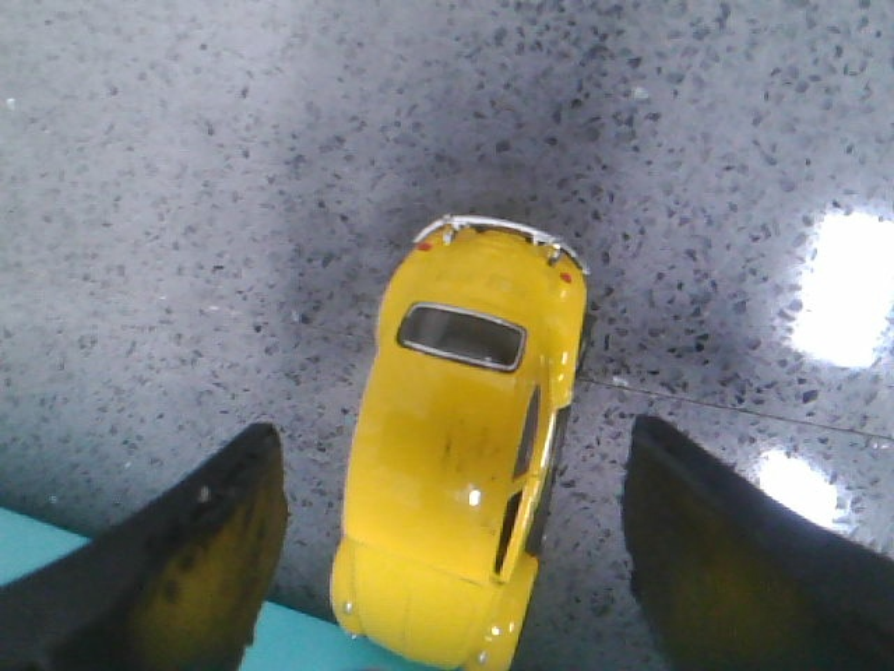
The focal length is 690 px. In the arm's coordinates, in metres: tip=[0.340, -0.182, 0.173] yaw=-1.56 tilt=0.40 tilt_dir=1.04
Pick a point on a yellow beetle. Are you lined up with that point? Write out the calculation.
Yellow beetle: pixel (479, 338)
Spot straight below the gripper: (470, 472)
Gap right in the image ~ -0.002 m
Gap up in the image ~ 0.024 m
Image right, in the arm's axes = (cos(yaw), sin(yaw)) = (cos(-1.56), sin(-1.56)) = (0.011, -1.000)
Image up, in the arm's axes = (-sin(yaw), cos(yaw)) = (1.000, 0.011)
Move = gap right * image right + gap up * image up = -0.002 * (0.011, -1.000) + 0.024 * (1.000, 0.011) = (0.024, 0.002) m
Target = tip + move = (0.340, -0.182) + (0.024, 0.002) = (0.364, -0.180) m
Distance to move = sqrt(0.024**2 + 0.002**2) = 0.024 m
Lined up (within 0.02 m)? 0.024 >= 0.02, so no
